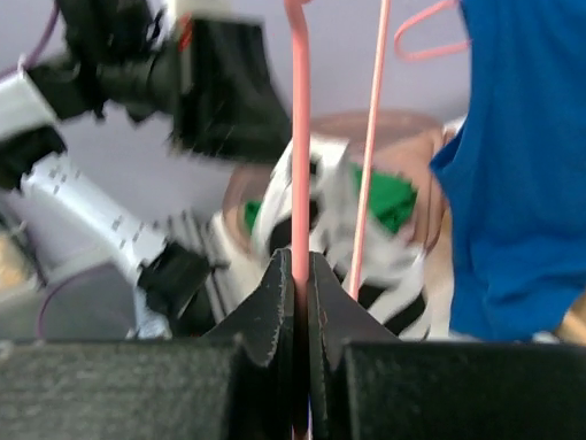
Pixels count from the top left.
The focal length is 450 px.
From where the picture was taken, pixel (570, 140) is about 0.453 m away.
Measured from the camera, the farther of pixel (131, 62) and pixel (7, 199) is pixel (7, 199).
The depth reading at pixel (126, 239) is 0.579 m.
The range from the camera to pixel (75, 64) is 0.364 m.
